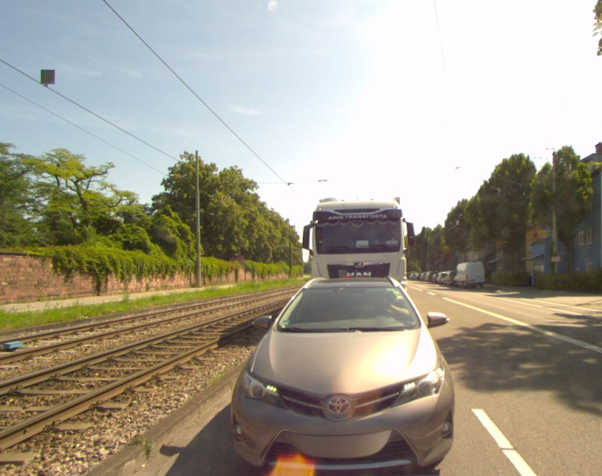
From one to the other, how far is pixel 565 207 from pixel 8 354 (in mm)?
31393

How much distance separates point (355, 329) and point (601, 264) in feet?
103

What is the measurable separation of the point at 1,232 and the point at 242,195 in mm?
31397

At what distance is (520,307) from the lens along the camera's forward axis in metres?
16.3

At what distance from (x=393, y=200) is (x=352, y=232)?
161 centimetres

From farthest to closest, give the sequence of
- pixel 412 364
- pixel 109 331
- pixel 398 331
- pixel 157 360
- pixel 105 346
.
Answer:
pixel 109 331 → pixel 105 346 → pixel 157 360 → pixel 398 331 → pixel 412 364

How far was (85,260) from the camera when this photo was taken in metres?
22.1

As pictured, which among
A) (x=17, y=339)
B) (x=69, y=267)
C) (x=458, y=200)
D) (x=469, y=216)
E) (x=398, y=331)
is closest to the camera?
(x=398, y=331)

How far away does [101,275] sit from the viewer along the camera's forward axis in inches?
919

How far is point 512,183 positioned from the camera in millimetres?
36907

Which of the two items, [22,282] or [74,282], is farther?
[74,282]

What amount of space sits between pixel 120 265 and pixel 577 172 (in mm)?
30712

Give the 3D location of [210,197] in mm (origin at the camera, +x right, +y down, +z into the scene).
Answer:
(-10469, -4826, 53014)

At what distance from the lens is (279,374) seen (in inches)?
124

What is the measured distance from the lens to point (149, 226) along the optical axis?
1270 inches

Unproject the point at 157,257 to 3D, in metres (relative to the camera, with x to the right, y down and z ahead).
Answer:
(-9.39, 1.46, 29.58)

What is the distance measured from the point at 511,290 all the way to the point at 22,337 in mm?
31253

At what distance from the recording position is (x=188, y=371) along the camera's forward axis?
7100 millimetres

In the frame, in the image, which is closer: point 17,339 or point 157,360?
point 157,360

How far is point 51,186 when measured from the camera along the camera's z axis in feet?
145

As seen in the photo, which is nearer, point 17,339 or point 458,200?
point 17,339

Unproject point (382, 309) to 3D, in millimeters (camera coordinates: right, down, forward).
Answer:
(958, 822, 4507)

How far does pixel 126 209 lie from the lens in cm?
4804
